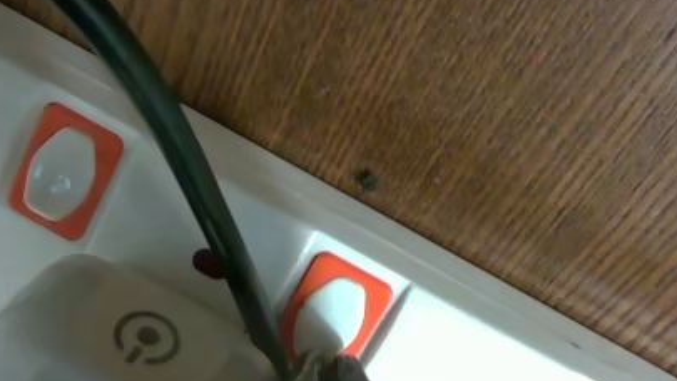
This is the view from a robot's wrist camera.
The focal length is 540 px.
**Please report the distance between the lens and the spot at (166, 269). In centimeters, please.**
9.9 cm

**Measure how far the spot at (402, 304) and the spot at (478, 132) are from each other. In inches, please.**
1.4 in

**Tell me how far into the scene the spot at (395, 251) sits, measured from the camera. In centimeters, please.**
10.2 cm

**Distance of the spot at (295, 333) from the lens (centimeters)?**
10.2 cm

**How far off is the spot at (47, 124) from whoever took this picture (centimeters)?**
9.4 cm

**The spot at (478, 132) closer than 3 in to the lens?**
no

